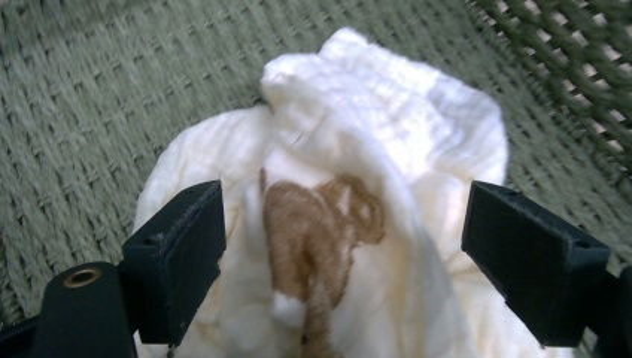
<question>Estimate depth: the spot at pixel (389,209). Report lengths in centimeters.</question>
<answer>10.4cm.</answer>
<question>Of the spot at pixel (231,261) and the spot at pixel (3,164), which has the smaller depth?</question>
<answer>The spot at pixel (231,261).</answer>
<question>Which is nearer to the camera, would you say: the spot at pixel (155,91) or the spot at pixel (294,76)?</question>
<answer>The spot at pixel (294,76).</answer>
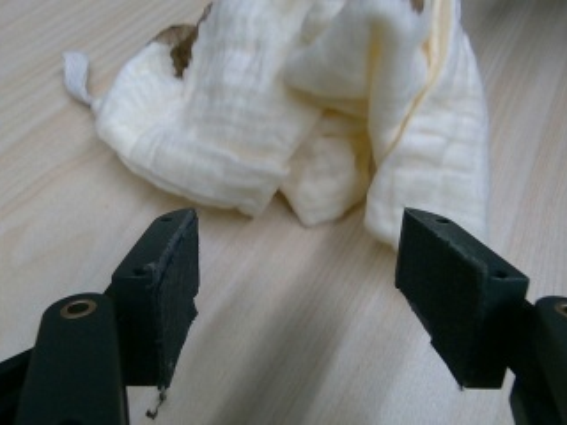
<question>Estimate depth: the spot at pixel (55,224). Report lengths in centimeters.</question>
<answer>13.4cm.</answer>
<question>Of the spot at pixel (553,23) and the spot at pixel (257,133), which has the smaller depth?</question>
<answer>The spot at pixel (257,133).</answer>
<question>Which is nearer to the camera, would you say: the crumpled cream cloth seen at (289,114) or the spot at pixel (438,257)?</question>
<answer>The spot at pixel (438,257).</answer>
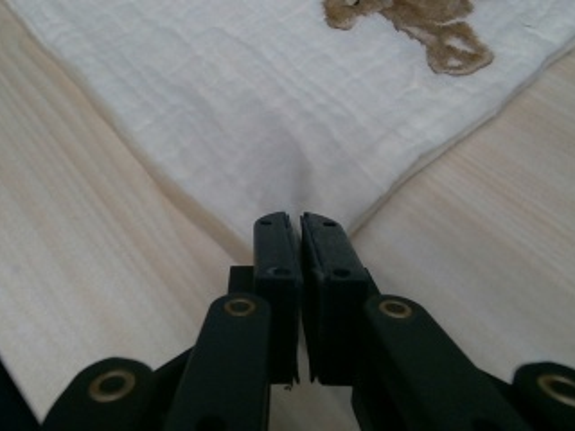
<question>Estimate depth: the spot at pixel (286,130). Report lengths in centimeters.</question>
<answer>14.3cm.</answer>
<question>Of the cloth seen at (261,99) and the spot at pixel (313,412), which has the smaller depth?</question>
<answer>The spot at pixel (313,412).</answer>
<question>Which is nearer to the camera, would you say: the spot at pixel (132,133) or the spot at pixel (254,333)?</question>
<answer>The spot at pixel (254,333).</answer>
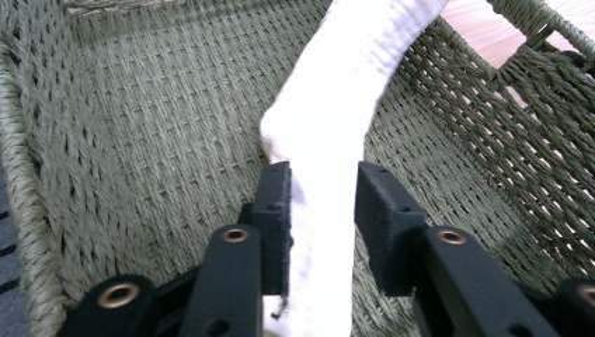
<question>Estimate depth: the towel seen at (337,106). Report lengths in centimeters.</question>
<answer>20.2cm.</answer>
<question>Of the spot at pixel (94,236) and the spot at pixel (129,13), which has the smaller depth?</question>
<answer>The spot at pixel (94,236).</answer>
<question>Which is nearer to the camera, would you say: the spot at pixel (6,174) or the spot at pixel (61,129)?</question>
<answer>The spot at pixel (6,174).</answer>
